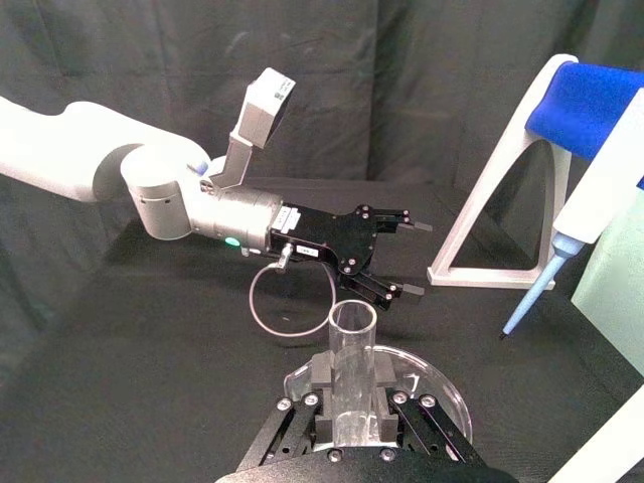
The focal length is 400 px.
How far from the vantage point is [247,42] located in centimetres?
68.1

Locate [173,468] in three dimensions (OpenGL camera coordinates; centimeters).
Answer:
(-10.9, -16.7, -29.0)

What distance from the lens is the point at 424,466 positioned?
99mm

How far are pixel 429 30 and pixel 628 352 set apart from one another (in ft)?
2.33

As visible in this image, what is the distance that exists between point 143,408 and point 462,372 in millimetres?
296

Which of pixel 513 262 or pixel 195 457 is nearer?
pixel 195 457

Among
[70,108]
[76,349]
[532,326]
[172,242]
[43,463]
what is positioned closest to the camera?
[43,463]

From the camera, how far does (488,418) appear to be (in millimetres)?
347

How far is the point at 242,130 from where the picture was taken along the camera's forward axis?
288mm

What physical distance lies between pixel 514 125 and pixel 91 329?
1.611 feet

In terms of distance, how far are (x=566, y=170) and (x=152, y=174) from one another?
0.43 meters

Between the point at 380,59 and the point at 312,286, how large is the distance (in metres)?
0.46

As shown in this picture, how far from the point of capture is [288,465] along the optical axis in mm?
101

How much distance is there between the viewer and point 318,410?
139 mm

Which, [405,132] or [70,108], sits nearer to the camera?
[70,108]

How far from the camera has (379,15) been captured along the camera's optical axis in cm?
67.2

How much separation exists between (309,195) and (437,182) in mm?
284

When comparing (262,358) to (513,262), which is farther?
(513,262)

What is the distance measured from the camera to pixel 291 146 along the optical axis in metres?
0.77

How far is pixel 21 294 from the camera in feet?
2.98

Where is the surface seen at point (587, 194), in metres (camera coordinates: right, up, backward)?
(0.186, 0.033, -0.275)

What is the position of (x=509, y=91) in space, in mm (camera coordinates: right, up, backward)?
(347, 279, -725)

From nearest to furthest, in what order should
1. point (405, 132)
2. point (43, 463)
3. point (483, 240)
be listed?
point (43, 463) → point (483, 240) → point (405, 132)
